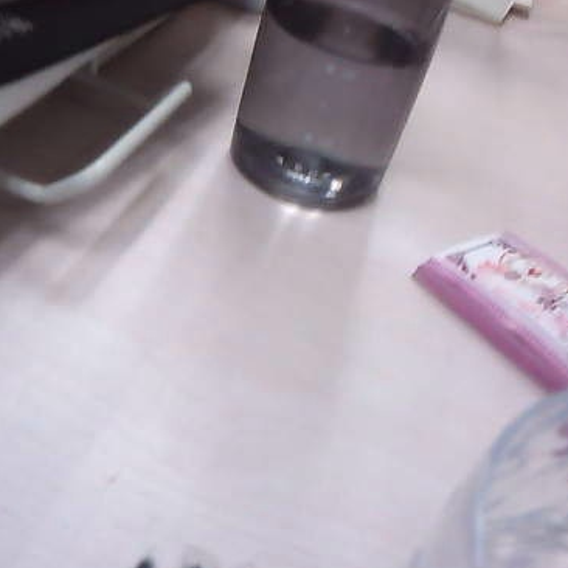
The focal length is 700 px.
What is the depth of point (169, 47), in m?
0.387
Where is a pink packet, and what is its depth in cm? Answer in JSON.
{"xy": [545, 311], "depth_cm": 26.6}
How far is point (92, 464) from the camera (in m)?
0.190
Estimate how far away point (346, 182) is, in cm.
29.8
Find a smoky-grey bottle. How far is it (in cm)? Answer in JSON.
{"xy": [343, 61], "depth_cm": 26.3}
